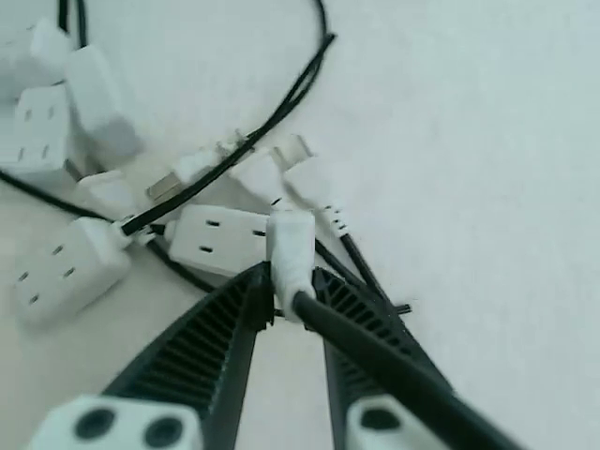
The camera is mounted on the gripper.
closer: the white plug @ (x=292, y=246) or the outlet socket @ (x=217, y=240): The white plug.
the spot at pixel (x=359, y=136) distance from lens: 21.1 cm.
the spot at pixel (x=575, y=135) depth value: 20.4 cm.
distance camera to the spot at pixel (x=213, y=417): 7.8 cm.
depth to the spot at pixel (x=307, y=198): 19.3 cm.
